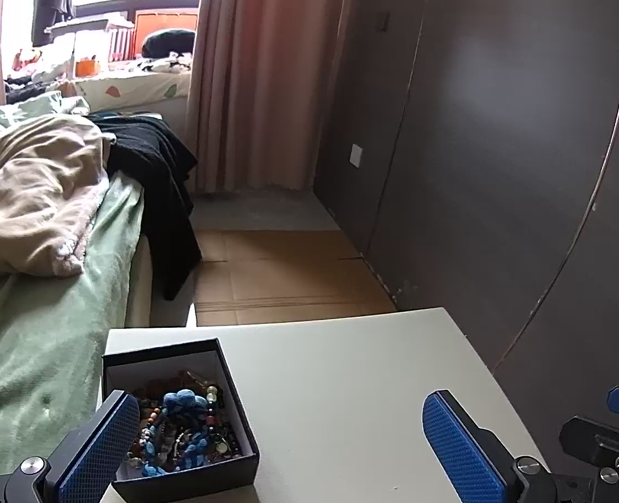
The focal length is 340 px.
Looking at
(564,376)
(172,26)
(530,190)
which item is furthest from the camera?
(172,26)

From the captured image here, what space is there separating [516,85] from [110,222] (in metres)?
0.93

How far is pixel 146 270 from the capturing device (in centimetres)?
78.7

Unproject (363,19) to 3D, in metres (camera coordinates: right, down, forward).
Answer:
(0.264, -1.049, 1.254)

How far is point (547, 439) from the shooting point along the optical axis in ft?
1.75

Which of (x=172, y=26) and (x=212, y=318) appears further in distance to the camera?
(x=172, y=26)

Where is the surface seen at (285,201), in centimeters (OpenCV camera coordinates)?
(-12.2, -26.3, 176.3)

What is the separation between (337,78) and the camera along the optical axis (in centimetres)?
153.7

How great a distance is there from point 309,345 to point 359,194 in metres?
1.13

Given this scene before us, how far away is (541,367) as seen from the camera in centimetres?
59.1

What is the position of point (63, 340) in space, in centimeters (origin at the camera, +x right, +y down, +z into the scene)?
(-27.0, 9.0, 29.2)

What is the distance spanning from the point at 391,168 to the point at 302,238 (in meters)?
0.50

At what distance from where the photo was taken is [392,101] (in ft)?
3.77

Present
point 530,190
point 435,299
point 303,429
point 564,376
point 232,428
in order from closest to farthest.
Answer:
point 232,428 → point 303,429 → point 564,376 → point 530,190 → point 435,299

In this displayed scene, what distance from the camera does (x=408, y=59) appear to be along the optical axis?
1.02 metres

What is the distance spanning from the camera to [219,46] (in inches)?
49.85

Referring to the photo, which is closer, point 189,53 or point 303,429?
point 303,429

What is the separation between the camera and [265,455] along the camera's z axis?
0.803 feet

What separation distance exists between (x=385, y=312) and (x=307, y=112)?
1.02 m

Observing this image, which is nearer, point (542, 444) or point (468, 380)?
point (468, 380)

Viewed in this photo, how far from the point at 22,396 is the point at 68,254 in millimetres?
214

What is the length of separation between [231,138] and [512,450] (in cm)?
158.0

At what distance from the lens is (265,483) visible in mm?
222
